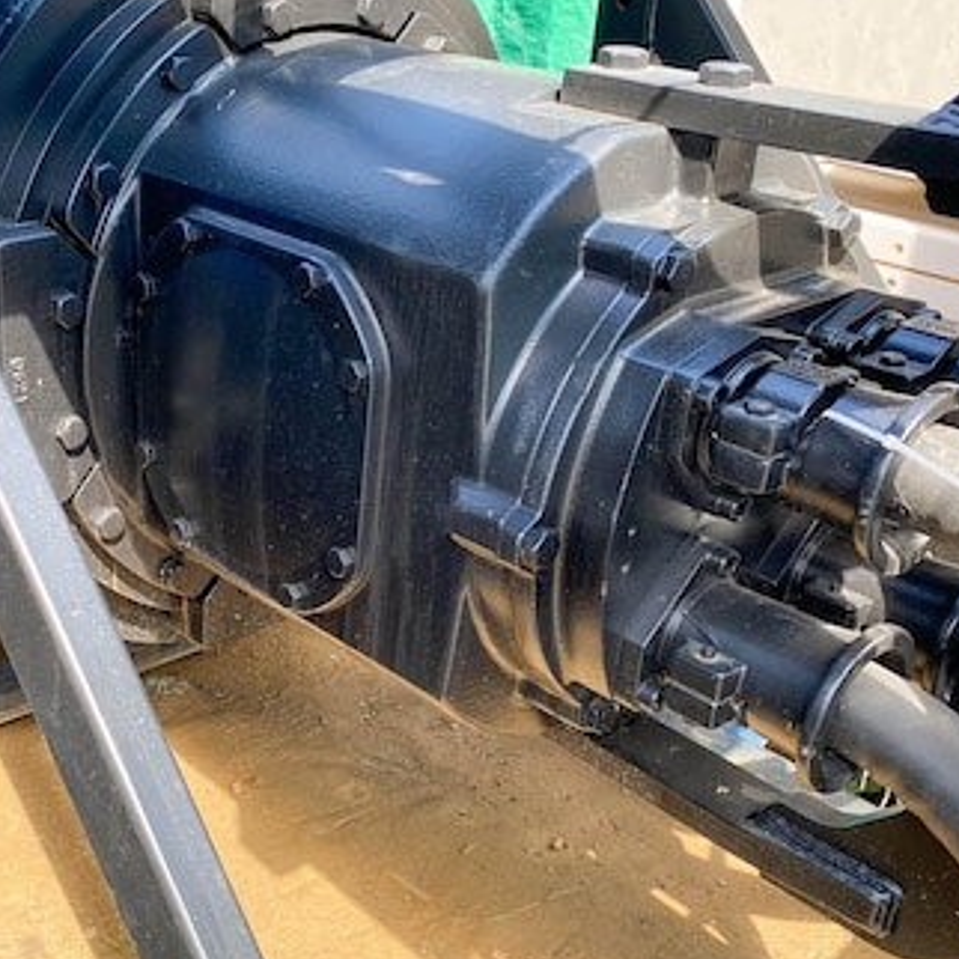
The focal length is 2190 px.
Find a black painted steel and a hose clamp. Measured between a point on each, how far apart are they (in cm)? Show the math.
Black painted steel: pixel (64, 635), depth: about 123.0 cm
Hose clamp: pixel (886, 469), depth: about 123.1 cm
Difference across the image: about 47.1 cm
Depth difference = 123.1 - 123.0 = 0.1 cm
Total distance = sqrt(difference across the image^2 + depth difference^2) = sqrt(47.1^2 + 0.1^2) = 47.1 cm
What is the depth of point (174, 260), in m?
1.563
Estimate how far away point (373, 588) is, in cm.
147.8
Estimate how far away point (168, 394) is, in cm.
159.9
